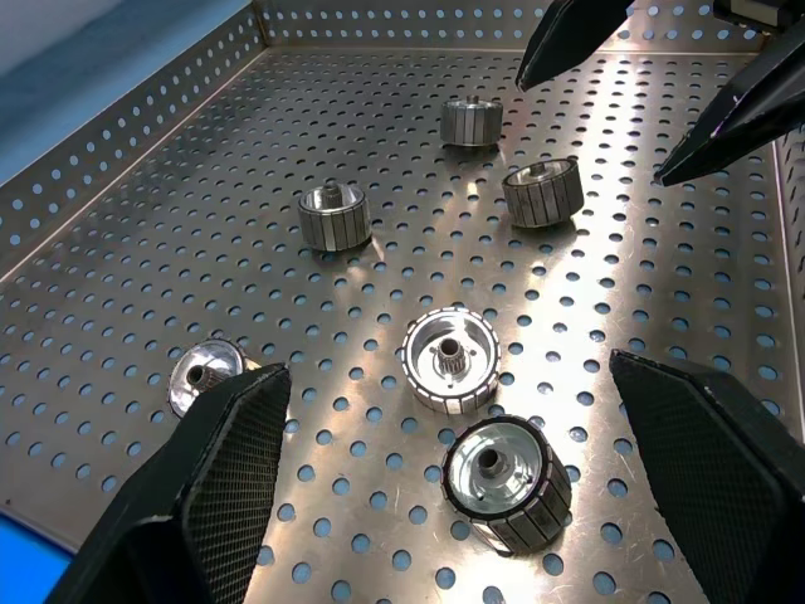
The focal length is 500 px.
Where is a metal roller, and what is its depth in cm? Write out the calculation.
Pixel: (544, 194)
Edges: (507, 202), (580, 185)
Apparent size = √((580 − 507)² + (202 − 185)²) = 75 px
Physical size ≈ 3.9 cm
Depth = focal length × physical size ÷ apparent size = 500 × 3.9 ÷ 75 = 26.0 cm
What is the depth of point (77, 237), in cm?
33.9
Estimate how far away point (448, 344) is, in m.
0.207
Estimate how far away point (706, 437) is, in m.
0.072
